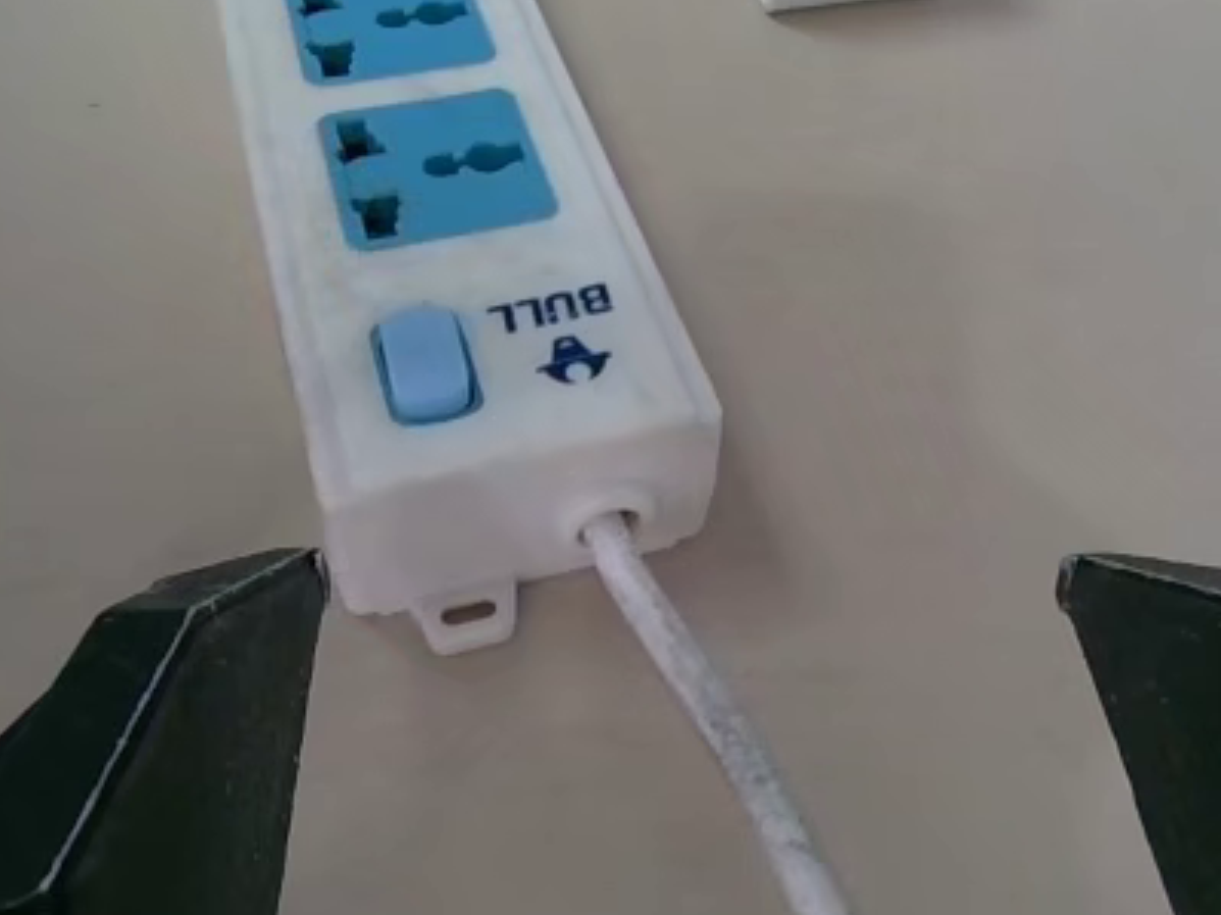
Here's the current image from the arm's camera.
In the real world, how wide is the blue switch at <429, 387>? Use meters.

0.011 m

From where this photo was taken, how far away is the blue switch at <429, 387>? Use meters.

0.146 m

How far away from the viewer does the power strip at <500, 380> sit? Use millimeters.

150 mm

